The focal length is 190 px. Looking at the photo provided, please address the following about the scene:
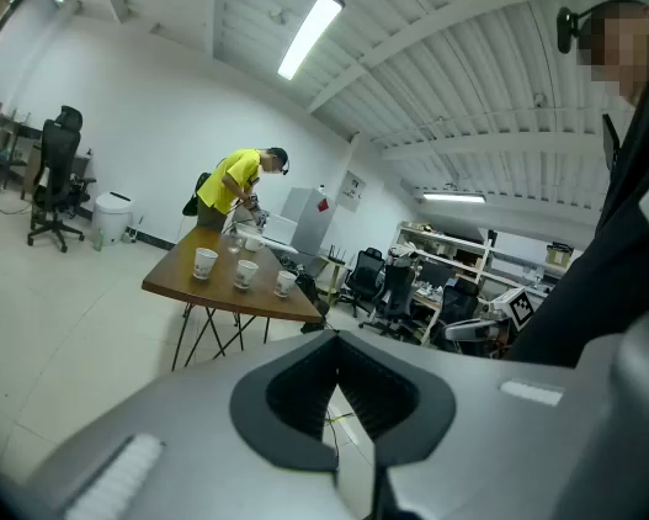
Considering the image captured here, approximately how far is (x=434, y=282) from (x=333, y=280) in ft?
5.358

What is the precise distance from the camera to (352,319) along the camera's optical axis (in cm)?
271.2

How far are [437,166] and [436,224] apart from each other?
1.973m

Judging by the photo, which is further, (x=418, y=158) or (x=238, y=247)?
(x=418, y=158)

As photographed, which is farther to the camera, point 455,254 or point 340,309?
point 455,254

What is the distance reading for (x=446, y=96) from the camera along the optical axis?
51.64 inches

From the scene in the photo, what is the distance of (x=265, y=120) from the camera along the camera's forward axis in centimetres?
217.5

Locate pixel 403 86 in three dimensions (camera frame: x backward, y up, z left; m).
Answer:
(-1.440, 1.910, -0.866)

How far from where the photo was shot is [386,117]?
2110mm

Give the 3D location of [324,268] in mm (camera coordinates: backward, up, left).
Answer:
(-2904, -126, 1)

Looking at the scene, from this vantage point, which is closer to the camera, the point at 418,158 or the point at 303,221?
the point at 303,221

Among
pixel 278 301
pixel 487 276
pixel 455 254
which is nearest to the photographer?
pixel 278 301

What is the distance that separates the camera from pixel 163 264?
0.526 m

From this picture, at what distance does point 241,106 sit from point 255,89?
1.156ft

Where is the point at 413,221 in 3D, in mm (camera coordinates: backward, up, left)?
(-4134, 913, -2145)

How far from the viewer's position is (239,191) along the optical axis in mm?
1317

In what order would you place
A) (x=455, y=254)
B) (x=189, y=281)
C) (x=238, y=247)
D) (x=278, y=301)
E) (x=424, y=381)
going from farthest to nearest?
(x=455, y=254)
(x=238, y=247)
(x=278, y=301)
(x=189, y=281)
(x=424, y=381)

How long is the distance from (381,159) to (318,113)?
140.5 centimetres

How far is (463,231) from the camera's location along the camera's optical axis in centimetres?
382.1

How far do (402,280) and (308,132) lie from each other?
257.7 centimetres

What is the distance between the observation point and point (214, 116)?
187.4 centimetres

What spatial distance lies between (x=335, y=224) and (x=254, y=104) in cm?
225.9

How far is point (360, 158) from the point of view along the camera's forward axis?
2.861m
